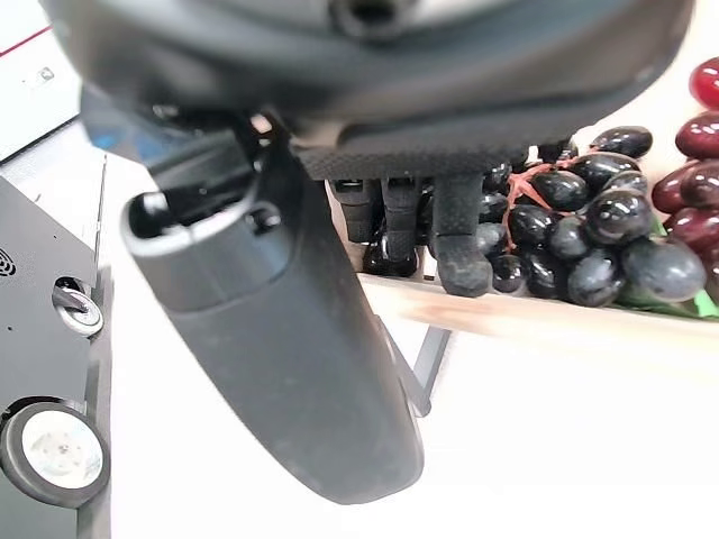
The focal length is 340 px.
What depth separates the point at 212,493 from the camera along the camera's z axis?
1.771 feet

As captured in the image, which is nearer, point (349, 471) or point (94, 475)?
point (349, 471)

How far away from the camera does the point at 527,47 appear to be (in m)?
0.040

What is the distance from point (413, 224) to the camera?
144 millimetres

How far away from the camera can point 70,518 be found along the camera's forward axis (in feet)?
1.664

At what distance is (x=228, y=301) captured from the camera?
5.4cm

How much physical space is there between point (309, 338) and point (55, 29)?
2.13 inches

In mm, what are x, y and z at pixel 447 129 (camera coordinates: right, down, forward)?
(14, -23, 53)

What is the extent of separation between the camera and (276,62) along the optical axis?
0.041 meters

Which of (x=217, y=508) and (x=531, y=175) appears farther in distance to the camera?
(x=217, y=508)

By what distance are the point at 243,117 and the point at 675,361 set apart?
12.4 cm

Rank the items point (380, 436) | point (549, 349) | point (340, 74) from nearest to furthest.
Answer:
point (340, 74)
point (380, 436)
point (549, 349)

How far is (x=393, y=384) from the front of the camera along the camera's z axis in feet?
0.264

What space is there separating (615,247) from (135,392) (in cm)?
90.8

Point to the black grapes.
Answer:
(584, 241)

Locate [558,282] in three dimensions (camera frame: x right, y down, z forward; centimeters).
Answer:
(8.1, 0.1, 13.8)

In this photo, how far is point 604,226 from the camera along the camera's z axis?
0.409ft
